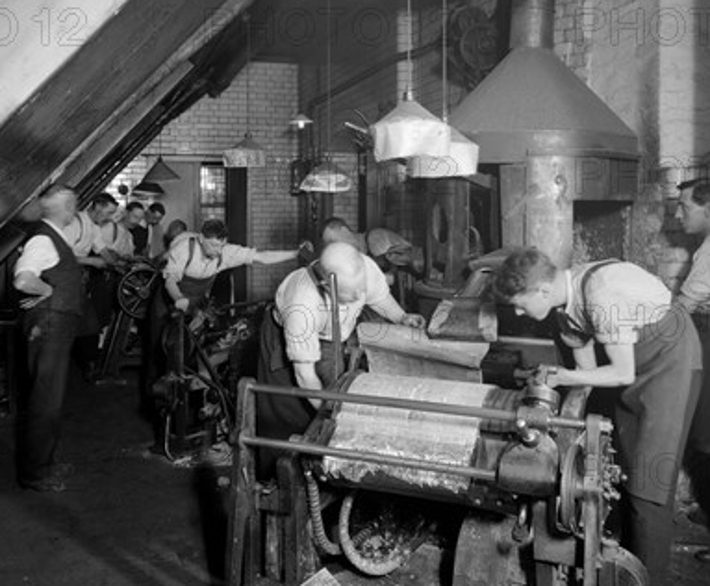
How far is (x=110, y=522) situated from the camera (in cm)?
504

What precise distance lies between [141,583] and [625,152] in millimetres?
4127

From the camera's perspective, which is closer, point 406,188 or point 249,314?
point 249,314

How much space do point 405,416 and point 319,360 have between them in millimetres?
1308

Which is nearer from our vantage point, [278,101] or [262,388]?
[262,388]

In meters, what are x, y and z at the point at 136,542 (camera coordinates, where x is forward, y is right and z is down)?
(4.74, -1.26, 1.44)

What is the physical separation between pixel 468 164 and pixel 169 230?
21.3ft

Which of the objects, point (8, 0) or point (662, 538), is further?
point (662, 538)

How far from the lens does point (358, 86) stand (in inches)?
444

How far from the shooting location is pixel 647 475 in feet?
12.8

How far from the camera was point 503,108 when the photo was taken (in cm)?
582

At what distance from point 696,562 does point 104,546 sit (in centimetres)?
332

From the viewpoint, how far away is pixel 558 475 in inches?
118

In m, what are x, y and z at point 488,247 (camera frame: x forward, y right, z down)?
(7.16, 1.18, -0.40)

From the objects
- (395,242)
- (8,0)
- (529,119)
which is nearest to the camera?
(8,0)

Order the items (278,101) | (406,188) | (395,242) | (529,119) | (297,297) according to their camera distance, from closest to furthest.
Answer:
(297,297)
(529,119)
(395,242)
(406,188)
(278,101)

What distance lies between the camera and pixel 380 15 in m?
9.95

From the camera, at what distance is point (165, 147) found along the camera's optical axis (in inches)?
560

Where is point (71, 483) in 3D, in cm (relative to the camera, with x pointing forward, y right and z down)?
(573, -197, 132)

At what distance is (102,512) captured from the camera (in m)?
5.19

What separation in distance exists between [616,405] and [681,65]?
9.28ft

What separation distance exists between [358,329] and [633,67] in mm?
3043

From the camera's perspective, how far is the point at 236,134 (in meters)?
14.4
